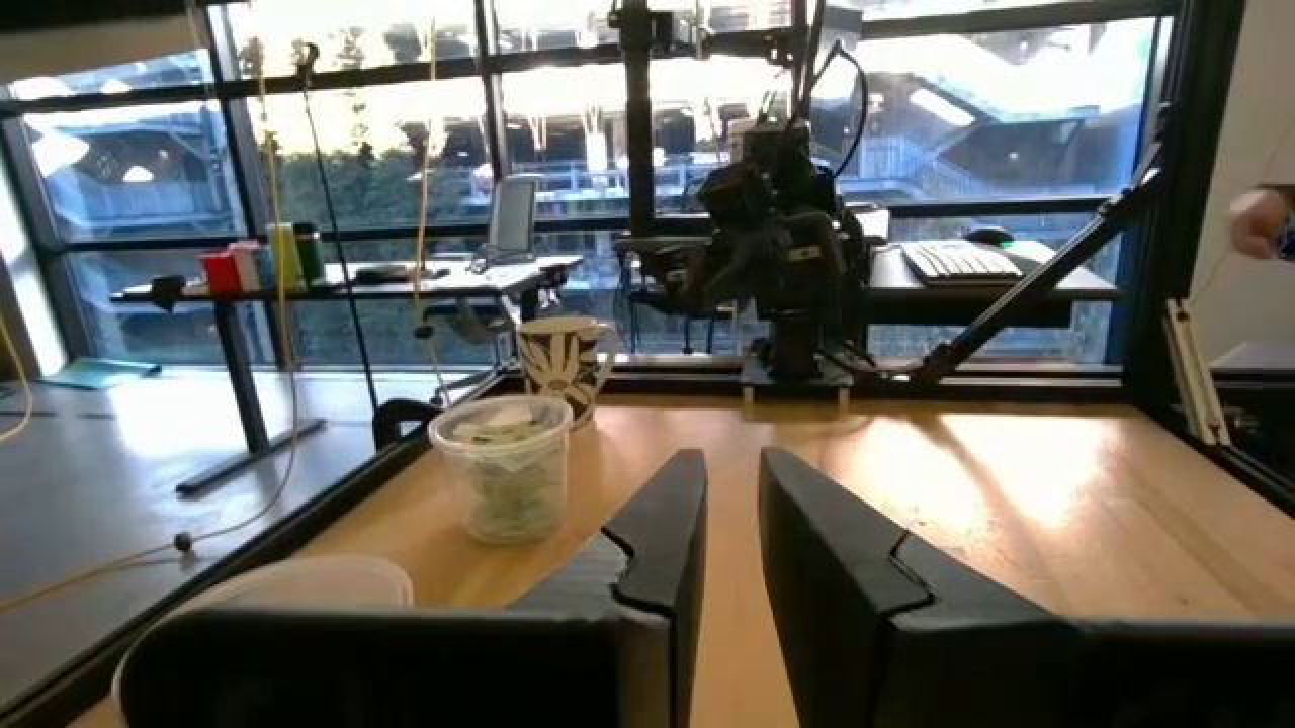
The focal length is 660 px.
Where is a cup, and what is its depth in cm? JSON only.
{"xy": [563, 373], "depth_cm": 67.7}
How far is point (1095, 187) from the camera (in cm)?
284.7
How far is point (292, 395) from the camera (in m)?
3.356
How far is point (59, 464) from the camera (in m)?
2.849
